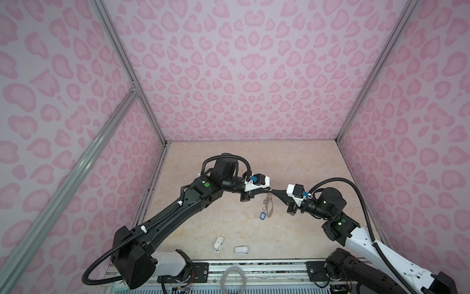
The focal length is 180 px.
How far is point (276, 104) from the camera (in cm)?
105.5
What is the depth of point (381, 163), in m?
0.912
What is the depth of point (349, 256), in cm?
64.8
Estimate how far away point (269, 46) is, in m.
0.832
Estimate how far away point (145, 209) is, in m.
0.951
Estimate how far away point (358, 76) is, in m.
0.925
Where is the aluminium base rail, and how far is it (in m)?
(272, 276), 0.743 m
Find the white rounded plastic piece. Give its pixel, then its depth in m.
(240, 250), 0.786 m
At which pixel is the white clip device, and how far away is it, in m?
(218, 245), 0.784 m
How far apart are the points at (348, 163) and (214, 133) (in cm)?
88.5
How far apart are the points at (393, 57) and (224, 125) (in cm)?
89.0
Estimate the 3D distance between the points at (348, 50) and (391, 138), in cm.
44.9
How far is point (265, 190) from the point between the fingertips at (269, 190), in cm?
2.8
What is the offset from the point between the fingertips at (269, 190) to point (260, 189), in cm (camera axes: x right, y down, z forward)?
-3.8, -0.9, -4.0
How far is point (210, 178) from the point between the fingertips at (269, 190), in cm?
22.3
